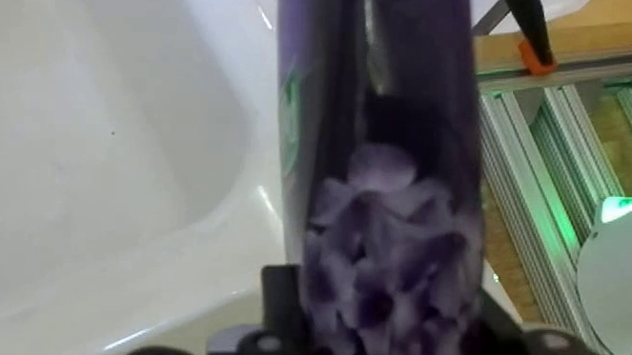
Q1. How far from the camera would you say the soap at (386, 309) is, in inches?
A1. 5.0 inches

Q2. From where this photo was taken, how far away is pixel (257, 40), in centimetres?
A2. 46.3 centimetres

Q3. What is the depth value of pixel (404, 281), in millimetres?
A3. 127 millimetres

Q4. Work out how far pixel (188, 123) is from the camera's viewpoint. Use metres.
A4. 0.536 metres

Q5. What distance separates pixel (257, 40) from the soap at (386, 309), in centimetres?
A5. 35.8 centimetres

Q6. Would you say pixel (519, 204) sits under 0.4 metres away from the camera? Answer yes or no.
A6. No

